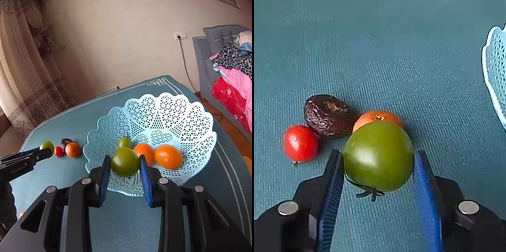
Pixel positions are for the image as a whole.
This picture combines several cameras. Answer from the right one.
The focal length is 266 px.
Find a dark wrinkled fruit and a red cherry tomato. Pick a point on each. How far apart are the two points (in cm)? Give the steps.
Dark wrinkled fruit: pixel (326, 115), depth: about 20.6 cm
Red cherry tomato: pixel (300, 142), depth: about 19.2 cm
Gap across the image: about 2.6 cm
Depth gap = 20.6 - 19.2 = 1.4 cm
Straight-line distance = sqrt(gap across the image^2 + depth gap^2) = sqrt(2.6^2 + 1.4^2) = 3.0 cm
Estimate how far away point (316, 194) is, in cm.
8.4
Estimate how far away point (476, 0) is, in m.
0.386
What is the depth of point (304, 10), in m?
0.353
